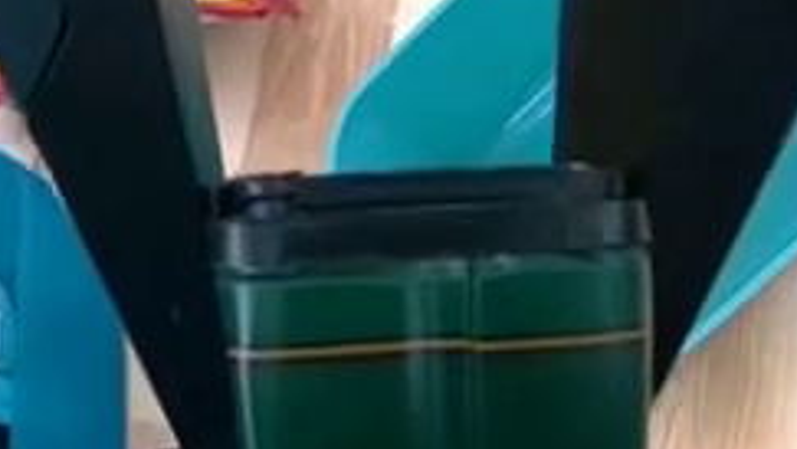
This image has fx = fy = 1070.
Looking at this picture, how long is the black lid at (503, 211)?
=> It's 2.8 centimeters long.
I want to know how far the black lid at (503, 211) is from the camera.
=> Its depth is about 6.9 centimeters.
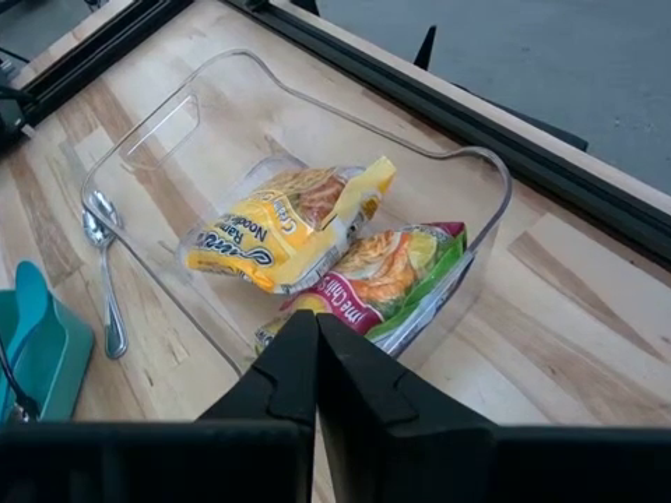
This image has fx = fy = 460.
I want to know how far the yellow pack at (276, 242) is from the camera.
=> Its depth is about 27.4 centimeters.
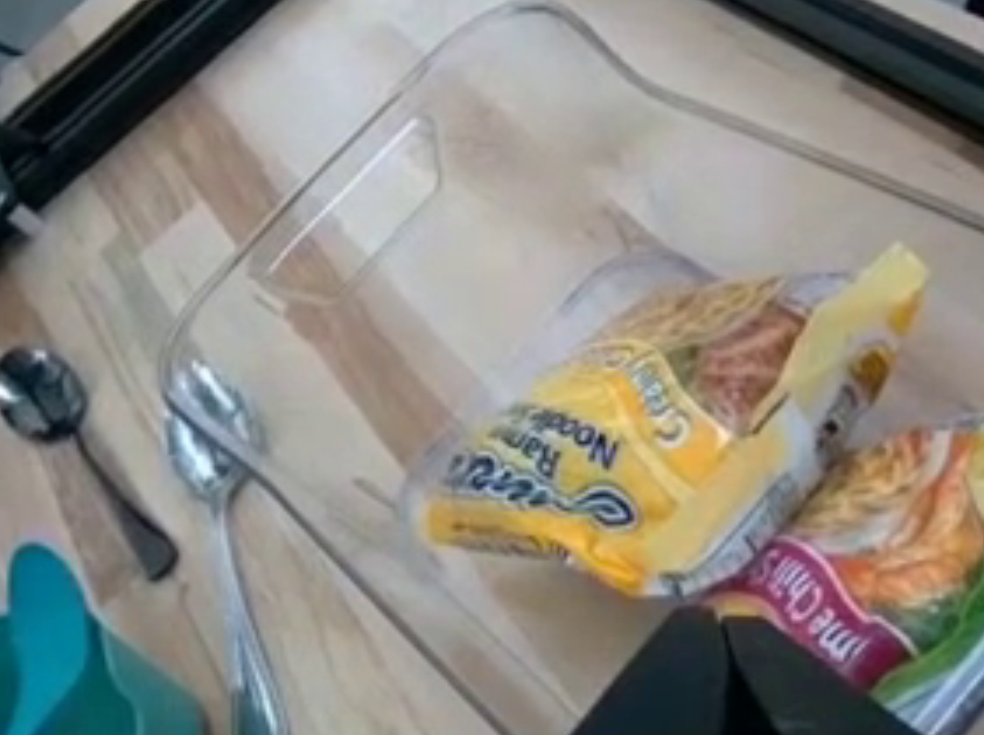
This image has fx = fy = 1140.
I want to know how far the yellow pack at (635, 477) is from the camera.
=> Its depth is about 28.0 centimeters.
